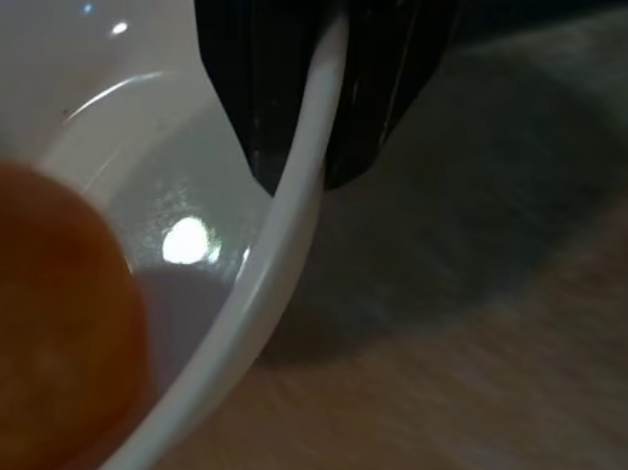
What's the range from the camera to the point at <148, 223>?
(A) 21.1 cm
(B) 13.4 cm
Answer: (B)
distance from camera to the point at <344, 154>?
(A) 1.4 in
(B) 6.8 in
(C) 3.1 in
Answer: (C)
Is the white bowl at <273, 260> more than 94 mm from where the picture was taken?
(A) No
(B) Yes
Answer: (A)
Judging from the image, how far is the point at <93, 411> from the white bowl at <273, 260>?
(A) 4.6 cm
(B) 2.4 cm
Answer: (A)
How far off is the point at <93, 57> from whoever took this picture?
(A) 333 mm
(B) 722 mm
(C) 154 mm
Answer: (C)
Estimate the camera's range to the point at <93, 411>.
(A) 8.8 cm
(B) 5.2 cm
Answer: (A)
